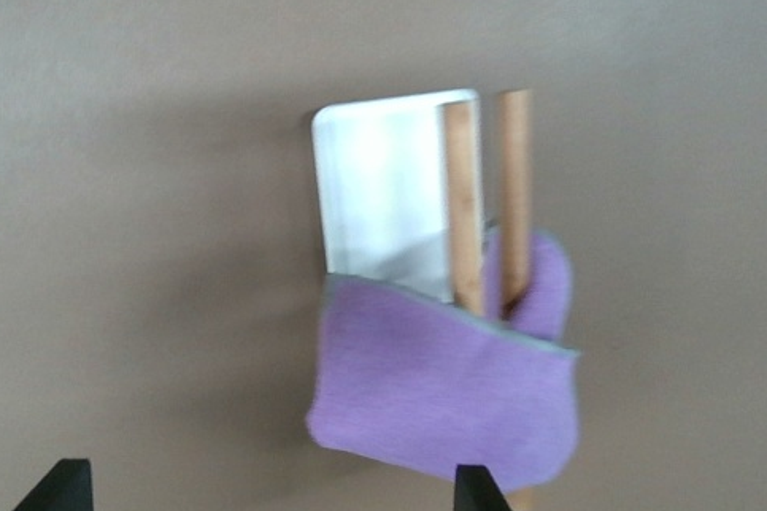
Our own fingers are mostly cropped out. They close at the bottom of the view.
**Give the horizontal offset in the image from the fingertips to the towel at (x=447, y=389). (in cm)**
7.1 centimetres right

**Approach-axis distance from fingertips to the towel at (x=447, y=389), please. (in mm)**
approximately 117 millimetres

